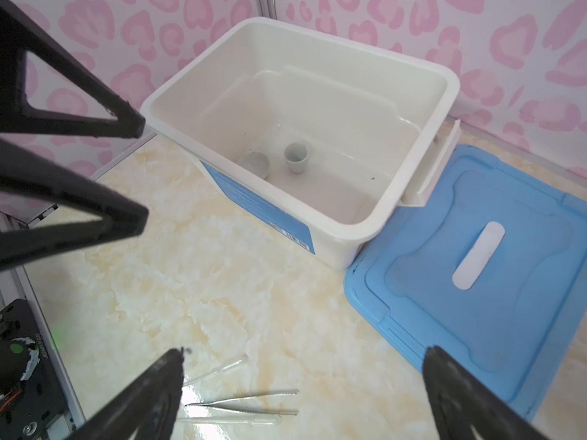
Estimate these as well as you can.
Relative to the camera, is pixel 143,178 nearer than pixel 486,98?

no

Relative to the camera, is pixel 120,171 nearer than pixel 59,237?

no

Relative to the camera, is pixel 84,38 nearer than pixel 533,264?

no

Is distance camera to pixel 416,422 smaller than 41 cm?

yes

